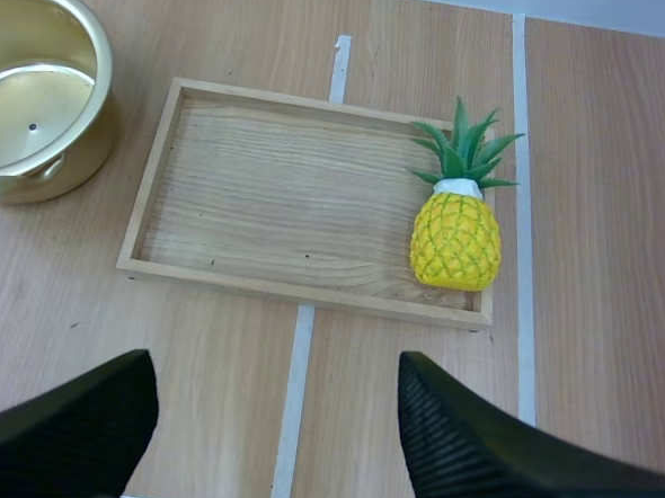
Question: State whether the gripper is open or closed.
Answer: Open

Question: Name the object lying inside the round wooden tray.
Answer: The tray is rectangular; a toy pineapple

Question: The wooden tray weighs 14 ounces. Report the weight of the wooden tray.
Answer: The wooden tray weighs 14 ounces.

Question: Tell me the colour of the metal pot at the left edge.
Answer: Gold

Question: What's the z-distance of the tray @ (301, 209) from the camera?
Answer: 13.3 inches, roughly.

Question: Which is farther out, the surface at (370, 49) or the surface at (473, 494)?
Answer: It would be the surface at (370, 49).

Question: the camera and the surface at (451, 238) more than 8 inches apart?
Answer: Yes.

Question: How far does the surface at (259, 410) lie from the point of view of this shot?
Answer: Somewhere near 11.7 inches.

